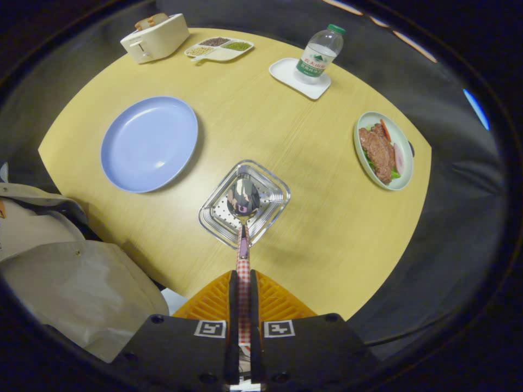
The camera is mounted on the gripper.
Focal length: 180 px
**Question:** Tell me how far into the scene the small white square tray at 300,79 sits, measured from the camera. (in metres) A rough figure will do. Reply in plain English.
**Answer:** The small white square tray at 300,79 sits 0.32 m from the camera.

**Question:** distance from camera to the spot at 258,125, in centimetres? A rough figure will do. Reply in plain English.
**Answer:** From the viewpoint of this photo, the spot at 258,125 is 31 cm away.

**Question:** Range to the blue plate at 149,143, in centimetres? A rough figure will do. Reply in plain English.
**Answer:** Along the camera's viewing axis, the blue plate at 149,143 is 28 cm out.

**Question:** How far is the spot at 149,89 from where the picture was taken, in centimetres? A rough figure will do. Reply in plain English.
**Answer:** The camera is separated from the spot at 149,89 by 28 cm.

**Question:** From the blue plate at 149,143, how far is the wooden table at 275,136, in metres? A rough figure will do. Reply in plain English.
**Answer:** The actual distance between the blue plate at 149,143 and the wooden table at 275,136 is close to 0.24 m.

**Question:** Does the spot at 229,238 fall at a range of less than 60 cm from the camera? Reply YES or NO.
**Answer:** YES

